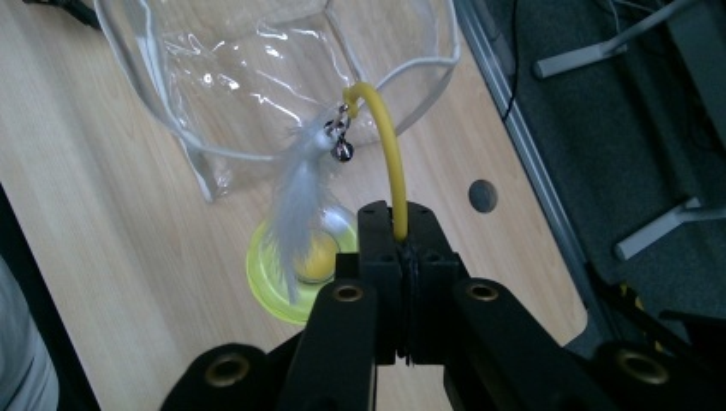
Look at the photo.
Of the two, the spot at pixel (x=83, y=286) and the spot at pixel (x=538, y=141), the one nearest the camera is the spot at pixel (x=83, y=286).
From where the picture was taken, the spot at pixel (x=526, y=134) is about 135 cm away.
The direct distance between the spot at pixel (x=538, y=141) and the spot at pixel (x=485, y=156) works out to 96 cm.
